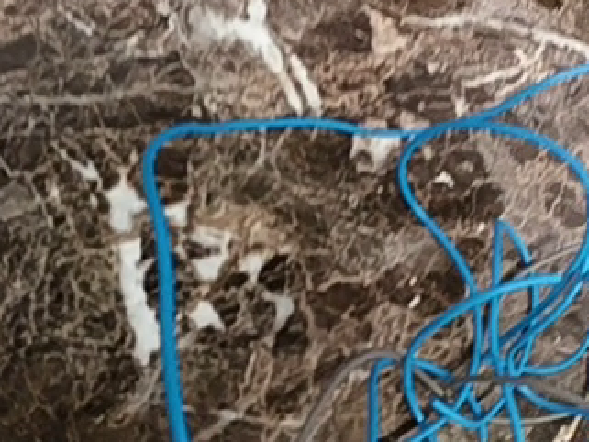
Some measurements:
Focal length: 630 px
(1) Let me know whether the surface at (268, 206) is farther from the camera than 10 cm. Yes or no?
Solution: yes
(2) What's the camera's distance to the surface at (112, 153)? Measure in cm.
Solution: 13 cm
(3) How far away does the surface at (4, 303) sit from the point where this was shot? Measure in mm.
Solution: 116 mm
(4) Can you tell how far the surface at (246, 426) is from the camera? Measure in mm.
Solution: 128 mm
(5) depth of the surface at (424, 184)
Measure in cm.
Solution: 16 cm
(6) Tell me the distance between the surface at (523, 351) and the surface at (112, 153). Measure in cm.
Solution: 12 cm
